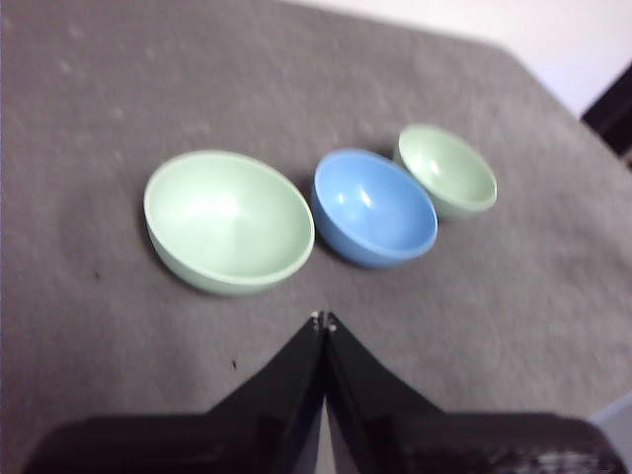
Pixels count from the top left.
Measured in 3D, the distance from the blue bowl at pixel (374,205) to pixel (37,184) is 13 inches.
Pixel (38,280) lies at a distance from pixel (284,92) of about 15 inches.
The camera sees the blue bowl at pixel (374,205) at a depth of 20 inches.
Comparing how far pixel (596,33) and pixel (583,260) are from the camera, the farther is pixel (596,33).
